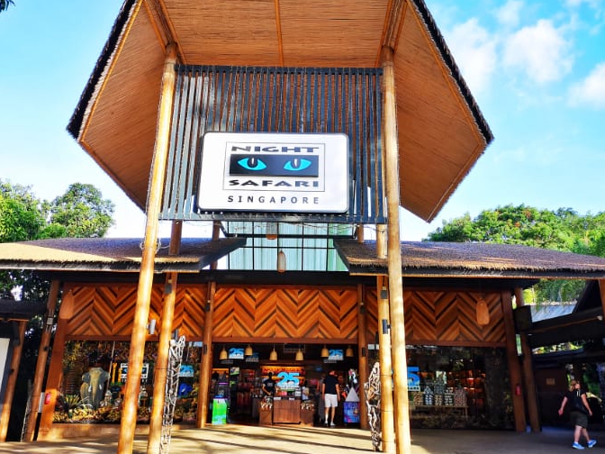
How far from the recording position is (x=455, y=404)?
11272 millimetres

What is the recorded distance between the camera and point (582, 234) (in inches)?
1219

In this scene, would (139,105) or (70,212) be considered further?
(70,212)

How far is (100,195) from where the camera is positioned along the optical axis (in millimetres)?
21732

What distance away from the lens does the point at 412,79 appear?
8.17 meters

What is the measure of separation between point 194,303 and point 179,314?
445 mm

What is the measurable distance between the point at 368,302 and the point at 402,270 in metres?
3.99

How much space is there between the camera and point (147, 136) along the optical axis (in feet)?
31.4

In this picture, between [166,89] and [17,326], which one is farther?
[17,326]

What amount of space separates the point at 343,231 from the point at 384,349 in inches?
396

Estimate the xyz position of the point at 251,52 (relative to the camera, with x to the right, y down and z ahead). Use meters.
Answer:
(-0.93, -3.19, 8.18)

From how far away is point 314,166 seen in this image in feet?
23.8

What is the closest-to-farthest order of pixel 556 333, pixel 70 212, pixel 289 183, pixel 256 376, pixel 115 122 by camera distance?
1. pixel 289 183
2. pixel 115 122
3. pixel 556 333
4. pixel 256 376
5. pixel 70 212

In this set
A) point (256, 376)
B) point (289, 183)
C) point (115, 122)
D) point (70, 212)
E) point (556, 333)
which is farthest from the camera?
point (70, 212)

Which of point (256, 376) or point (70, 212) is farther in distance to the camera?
point (70, 212)

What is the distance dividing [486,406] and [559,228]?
22575 mm

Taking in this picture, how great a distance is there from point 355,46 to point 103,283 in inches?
328

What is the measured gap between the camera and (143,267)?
689cm

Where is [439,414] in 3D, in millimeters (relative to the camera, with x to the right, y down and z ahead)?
(3449, 4714, 11191)

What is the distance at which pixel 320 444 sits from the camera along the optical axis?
27.3 ft

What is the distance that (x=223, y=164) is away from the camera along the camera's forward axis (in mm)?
7270

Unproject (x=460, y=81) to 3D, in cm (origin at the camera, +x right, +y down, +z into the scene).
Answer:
(253, -232, 711)

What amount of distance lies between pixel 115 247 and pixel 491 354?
9.49 m
